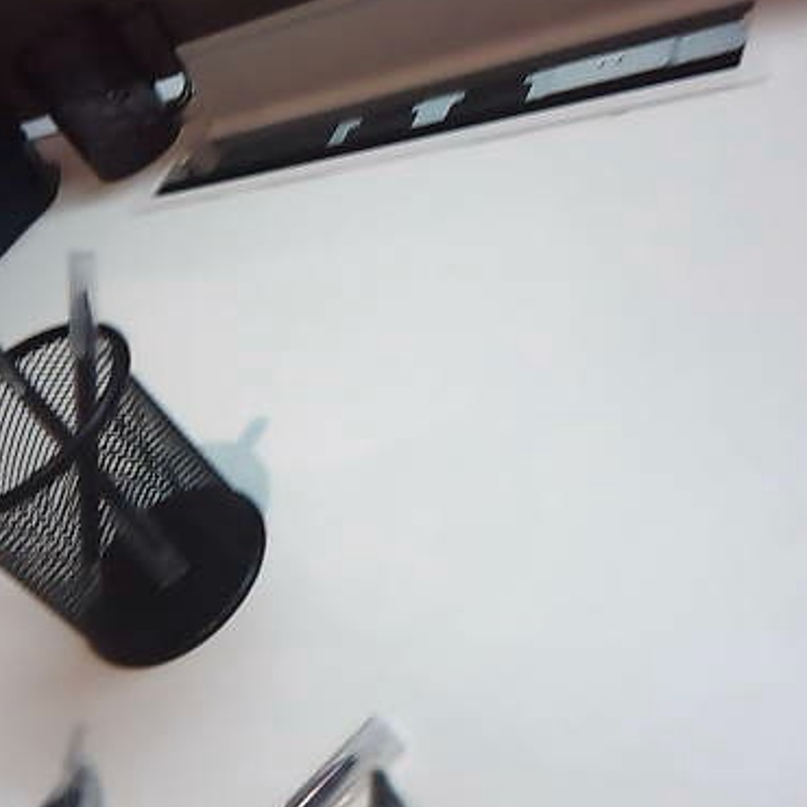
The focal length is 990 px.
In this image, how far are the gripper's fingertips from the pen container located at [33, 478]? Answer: Looks like 21.7 cm.
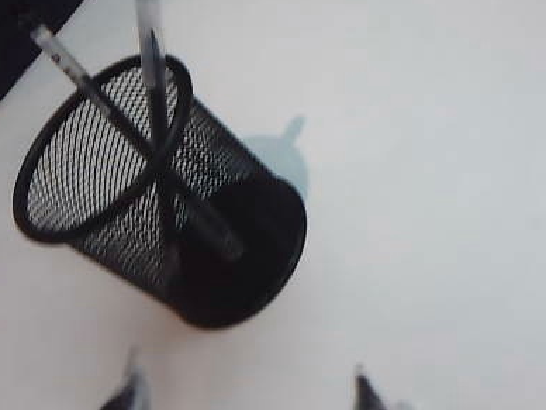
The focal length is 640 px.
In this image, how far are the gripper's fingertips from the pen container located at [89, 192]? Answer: Looks like 22.1 cm.
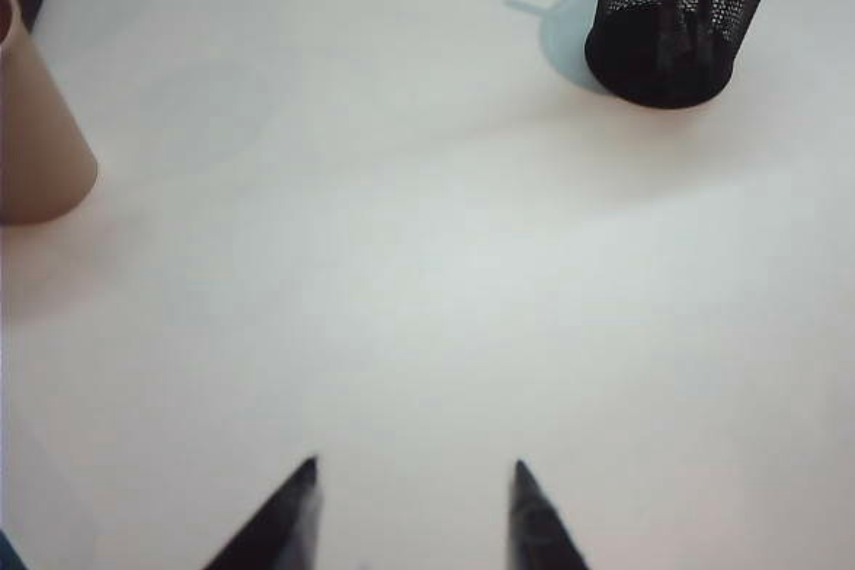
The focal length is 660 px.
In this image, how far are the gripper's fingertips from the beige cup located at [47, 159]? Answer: Looks like 27.7 cm.
